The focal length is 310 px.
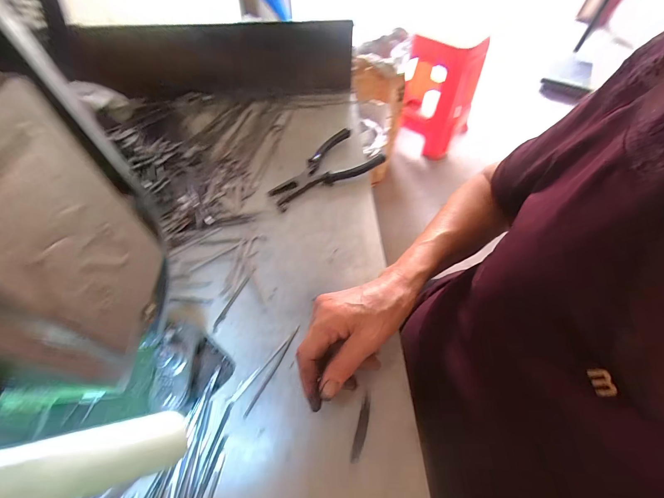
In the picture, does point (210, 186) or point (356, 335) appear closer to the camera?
point (356, 335)

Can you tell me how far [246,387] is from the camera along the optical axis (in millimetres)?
298

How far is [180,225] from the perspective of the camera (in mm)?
398

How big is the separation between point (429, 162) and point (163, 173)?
59.49 inches

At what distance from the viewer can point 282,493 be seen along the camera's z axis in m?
0.253

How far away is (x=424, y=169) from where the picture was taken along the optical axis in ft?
5.302

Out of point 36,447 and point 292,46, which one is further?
point 292,46

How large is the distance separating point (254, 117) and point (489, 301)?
0.482 m

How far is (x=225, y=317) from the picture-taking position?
340mm

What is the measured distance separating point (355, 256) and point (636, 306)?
0.260 m

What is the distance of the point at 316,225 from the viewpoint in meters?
0.409

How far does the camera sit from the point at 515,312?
252 mm

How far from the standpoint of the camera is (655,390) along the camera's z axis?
162 mm

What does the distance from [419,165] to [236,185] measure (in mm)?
1380

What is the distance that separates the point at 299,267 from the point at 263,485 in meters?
0.213

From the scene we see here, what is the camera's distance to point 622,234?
0.173 m

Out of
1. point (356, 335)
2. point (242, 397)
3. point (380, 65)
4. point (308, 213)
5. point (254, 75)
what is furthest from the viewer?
point (380, 65)

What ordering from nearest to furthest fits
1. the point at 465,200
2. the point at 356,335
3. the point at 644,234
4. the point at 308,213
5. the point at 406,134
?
the point at 644,234, the point at 356,335, the point at 465,200, the point at 308,213, the point at 406,134

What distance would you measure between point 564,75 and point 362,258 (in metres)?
2.676

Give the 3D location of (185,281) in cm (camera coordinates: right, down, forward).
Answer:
(-17.3, 3.8, 36.2)

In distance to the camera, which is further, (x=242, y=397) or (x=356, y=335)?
(x=242, y=397)

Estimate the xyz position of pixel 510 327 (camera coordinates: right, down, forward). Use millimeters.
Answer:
(150, 66, 257)

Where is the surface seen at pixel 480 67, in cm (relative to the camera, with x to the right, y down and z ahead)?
(69.2, -84.9, 142.8)
